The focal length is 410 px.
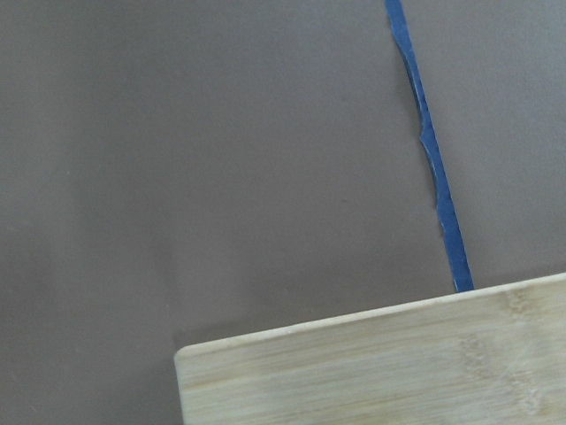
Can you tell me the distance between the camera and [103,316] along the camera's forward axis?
24.8 centimetres

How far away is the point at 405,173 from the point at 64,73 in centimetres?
22.9

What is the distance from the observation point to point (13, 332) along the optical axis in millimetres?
251

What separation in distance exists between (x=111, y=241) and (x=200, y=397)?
0.353 ft

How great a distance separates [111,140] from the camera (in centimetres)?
26.1

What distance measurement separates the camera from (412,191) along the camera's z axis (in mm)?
242

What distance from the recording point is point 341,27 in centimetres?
25.8

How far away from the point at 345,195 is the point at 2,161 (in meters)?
0.222

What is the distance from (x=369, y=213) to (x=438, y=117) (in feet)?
0.236

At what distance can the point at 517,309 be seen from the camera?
0.213 metres

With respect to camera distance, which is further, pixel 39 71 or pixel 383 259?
pixel 39 71

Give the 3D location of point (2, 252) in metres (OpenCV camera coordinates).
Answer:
(-0.178, 0.026, 0.258)

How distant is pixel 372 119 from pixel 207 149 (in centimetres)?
10.3

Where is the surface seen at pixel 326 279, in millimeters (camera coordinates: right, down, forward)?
(25, 40, 240)

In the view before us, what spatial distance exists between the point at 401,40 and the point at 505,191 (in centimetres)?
11.1

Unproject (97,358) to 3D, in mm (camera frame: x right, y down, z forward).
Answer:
(-112, 88, 245)

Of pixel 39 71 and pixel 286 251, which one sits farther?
pixel 39 71

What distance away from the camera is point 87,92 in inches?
10.49

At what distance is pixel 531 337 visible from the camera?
0.691 ft

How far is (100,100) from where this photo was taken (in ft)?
0.870
